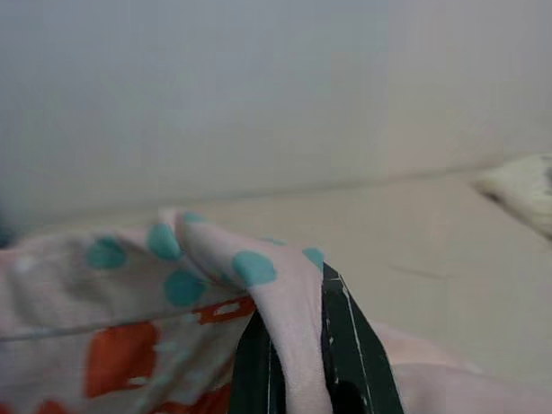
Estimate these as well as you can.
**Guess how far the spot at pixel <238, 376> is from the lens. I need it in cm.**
roughly 6.5 centimetres

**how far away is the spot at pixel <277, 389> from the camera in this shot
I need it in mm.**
roughly 64 millimetres

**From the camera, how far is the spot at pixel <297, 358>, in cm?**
roughly 6.7 centimetres

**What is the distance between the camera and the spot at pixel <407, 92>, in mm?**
roughly 941 millimetres

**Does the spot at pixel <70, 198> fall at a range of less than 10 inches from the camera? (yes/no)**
no

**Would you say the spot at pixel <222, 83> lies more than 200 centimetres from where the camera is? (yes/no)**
no

